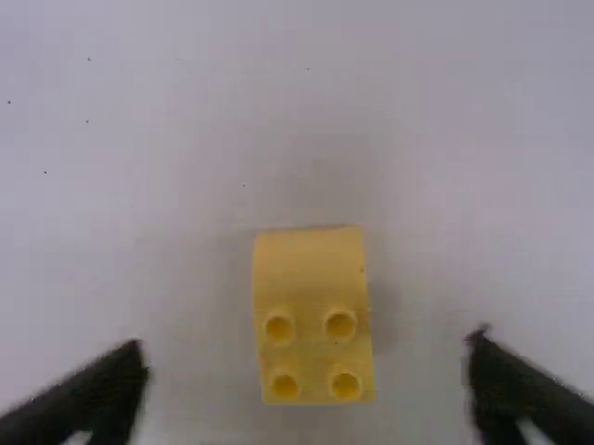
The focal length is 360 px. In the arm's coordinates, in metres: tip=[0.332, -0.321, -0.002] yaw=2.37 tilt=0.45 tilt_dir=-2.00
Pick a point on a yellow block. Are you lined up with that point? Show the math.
Yellow block: at (310, 283)
Spot straight below the gripper: (307, 356)
Gap right in the picture ≈ 0.002 m
Gap up in the picture ≈ 0.020 m
Picture right, in the arm's axes = (cos(yaw), sin(yaw)) = (cos(2.37), sin(2.37)) = (-0.717, 0.697)
Picture up, in the arm's axes = (-sin(yaw), cos(yaw)) = (-0.697, -0.717)
Move = gap right * picture right + gap up * picture up = 0.002 * (-0.717, 0.697) + 0.020 * (-0.697, -0.717) = (-0.015, -0.013) m
New position = tip + move = (0.332, -0.321) + (-0.015, -0.013) = (0.317, -0.334) m
Distance to move = sqrt((-0.015)^2 + (-0.013)^2) = 0.01985 m
Lined up (within 0.02 m)? 0.01985 < 0.02, so yes
